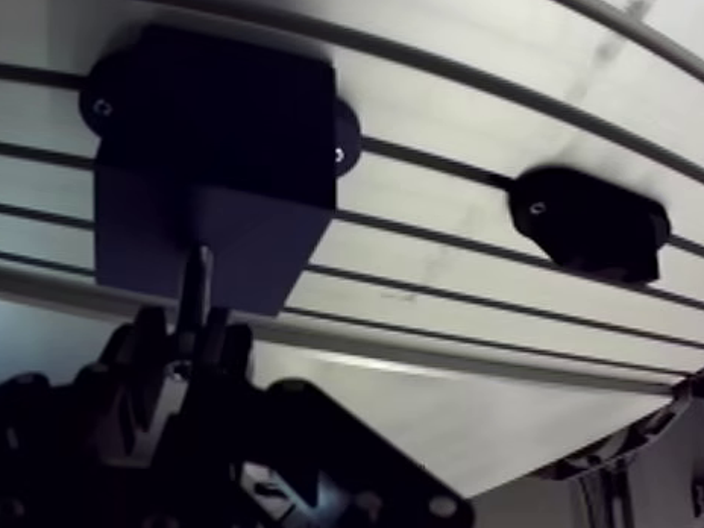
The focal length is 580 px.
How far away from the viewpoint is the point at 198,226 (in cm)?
18.2

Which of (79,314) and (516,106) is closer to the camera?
(516,106)

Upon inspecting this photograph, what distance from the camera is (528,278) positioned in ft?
1.120

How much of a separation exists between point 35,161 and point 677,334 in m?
0.458

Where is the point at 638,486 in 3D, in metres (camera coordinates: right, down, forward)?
(1.427, 1.068, 2.455)

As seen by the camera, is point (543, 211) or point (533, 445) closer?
point (543, 211)

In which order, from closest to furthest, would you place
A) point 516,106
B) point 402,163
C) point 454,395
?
point 516,106 → point 402,163 → point 454,395

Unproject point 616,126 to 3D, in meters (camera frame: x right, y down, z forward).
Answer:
(0.127, -0.065, 0.251)

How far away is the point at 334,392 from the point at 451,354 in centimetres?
10.0

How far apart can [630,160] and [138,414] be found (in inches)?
9.50

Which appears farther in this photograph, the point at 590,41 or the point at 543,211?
the point at 543,211

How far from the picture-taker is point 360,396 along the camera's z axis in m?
0.465

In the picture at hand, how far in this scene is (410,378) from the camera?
43.5 centimetres

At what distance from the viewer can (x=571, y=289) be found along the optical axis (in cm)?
35.3

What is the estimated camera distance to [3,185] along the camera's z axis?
0.855 ft

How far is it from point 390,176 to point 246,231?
0.103 meters

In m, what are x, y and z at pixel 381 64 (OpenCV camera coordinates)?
(0.012, -0.077, 0.215)

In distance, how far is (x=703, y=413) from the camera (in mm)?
3055

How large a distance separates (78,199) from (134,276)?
99 mm

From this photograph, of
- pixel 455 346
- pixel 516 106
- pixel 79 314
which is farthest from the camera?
pixel 455 346

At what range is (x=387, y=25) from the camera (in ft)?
0.654

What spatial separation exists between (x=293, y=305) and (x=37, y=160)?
0.588ft

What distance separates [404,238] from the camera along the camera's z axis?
0.308 metres
